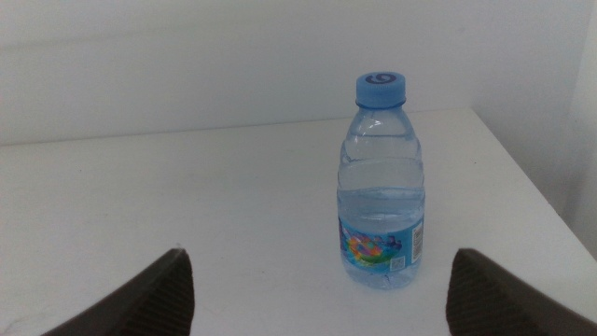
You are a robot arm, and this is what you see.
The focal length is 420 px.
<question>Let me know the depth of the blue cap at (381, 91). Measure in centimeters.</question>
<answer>25.1 centimeters</answer>
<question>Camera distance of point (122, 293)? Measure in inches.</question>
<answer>3.5 inches</answer>
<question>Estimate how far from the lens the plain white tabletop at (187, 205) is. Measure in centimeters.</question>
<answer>46.5 centimeters</answer>
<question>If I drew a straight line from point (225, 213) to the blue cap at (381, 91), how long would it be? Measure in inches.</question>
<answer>9.8 inches</answer>
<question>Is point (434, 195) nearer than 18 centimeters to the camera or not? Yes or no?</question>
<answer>no</answer>
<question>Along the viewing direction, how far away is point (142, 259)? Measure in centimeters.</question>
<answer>39.3 centimeters</answer>
